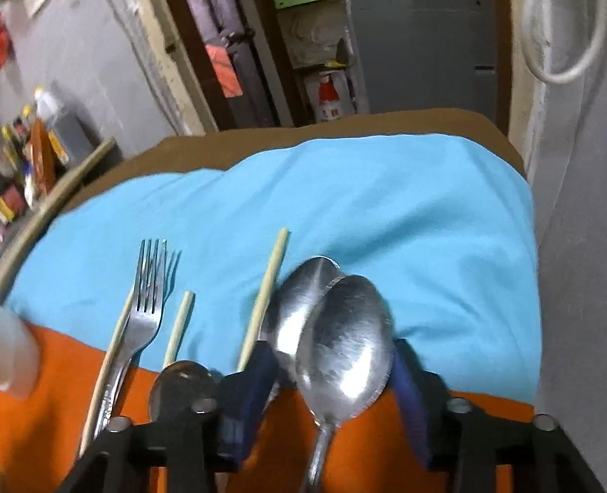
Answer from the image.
Input: At what distance from the camera does point (488, 288) appear (cm)? A rough figure will do.
Output: 11
Input: depth of point (221, 438)
Give it in cm. A rough figure will do.
Output: 7
Input: How far is it from point (488, 288) over to point (545, 68) (cm)? A rough figure will do.
Output: 59
Input: Give me the range from the camera to point (229, 482). Give it in cm. A rough figure will do.
Output: 9
Input: What distance separates point (340, 399) from the camera (cm)? A rough figure will do.
Output: 10
Input: Is point (545, 68) further back in the scene than point (99, 227)? True or false?
Output: True
Input: How far back from the lens is point (191, 173) (cm)? A rough figure will do.
Output: 22
